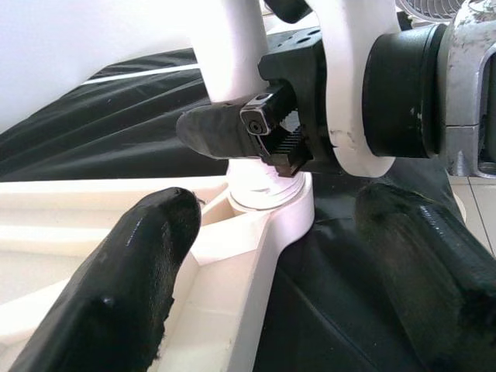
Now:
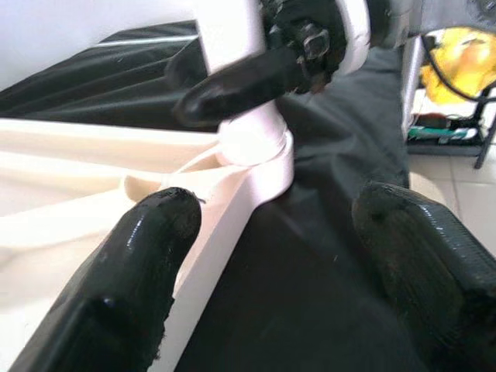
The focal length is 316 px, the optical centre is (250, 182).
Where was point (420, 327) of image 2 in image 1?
on the gripper
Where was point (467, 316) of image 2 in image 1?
on the gripper
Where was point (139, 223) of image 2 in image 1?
on the gripper
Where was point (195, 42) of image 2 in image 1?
[188, 77]
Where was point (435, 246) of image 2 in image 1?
on the gripper
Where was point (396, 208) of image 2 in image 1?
on the gripper
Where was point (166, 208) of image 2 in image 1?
on the gripper
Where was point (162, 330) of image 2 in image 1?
on the gripper
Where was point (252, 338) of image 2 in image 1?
out of view
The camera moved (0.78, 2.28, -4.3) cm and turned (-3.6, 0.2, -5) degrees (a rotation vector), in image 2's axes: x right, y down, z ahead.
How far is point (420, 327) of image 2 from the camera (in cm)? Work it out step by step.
In image 1: it moves with the camera, so can't triangulate
Depth ≈ 6.9 cm
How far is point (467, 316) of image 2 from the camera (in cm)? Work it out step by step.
In image 1: it moves with the camera, so can't triangulate
Depth ≈ 5.8 cm
